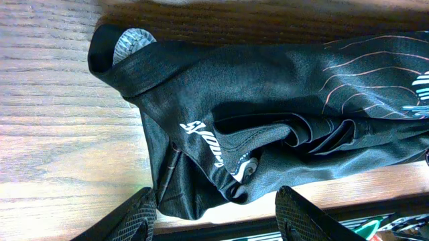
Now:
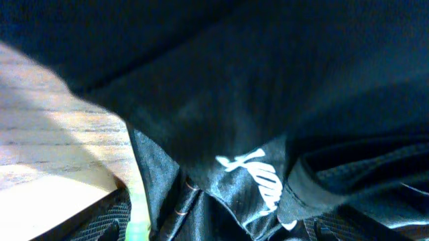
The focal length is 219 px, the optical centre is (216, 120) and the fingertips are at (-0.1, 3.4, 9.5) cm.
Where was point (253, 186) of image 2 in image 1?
[207, 146]
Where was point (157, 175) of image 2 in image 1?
[157, 145]
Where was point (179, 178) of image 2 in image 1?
[169, 147]
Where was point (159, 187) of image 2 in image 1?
[158, 153]
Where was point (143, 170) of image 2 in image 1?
[149, 139]
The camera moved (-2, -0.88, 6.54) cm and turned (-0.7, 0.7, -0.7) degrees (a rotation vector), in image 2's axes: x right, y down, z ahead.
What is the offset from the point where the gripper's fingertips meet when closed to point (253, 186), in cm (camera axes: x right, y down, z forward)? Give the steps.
Match in image 1: (207, 146)
Lens distortion: small
Without the rotation = (207, 146) rotated by (0.7, -0.7, 0.7) degrees = (204, 143)
Shift in x = 204 - 253 = -49 px
Pixels from centre = 204 - 216 = -12 px
Depth = (focal length · move right - pixels from centre · move ahead) / shift = (219 · (-2) - (-12) · 6.54) / (-49) = (-438 - (-78.48)) / (-49) = -359.52 / (-49) = 7.3 cm
Right of the camera = (x - centre x) · depth / focal length = (253 - 216) · 7.3 / 219 = 1.2 cm
Down from the camera = (y - centre y) · depth / focal length = (186 - 120) · 7.3 / 219 = 2.2 cm
Offset = (right, down, depth) - fingertips = (1.2, 2.2, 7.3) - (-0.1, 3.4, 9.5) = (1.3, -1.2, -2.2) cm
Would closing now pinch that exact spot? no
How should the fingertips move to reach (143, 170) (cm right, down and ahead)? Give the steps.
Match in image 1: (149, 139)
Lens distortion: small
Without the rotation = (149, 139) rotated by (0.7, -0.7, 0.7) degrees = (146, 136)
Shift in y = 136 - 170 = -34 px
Pixels from centre = 136 - 120 = 16 px
Depth = (focal length · move down - pixels from centre · move ahead) / shift = (219 · (-0.88) - 16 · 6.54) / (-34) = (-192.72 - 104.64) / (-34) = -297.36 / (-34) = 8.7 cm
Right of the camera = (x - centre x) · depth / focal length = (143 - 216) · 8.7 / 219 = -2.9 cm
Down from the camera = (y - centre y) · depth / focal length = (170 - 120) · 8.7 / 219 = 2.0 cm
Offset = (right, down, depth) - fingertips = (-2.9, 2.0, 8.7) - (-0.1, 3.4, 9.5) = (-2.8, -1.4, -0.8) cm
Would closing now pinch that exact spot? maybe
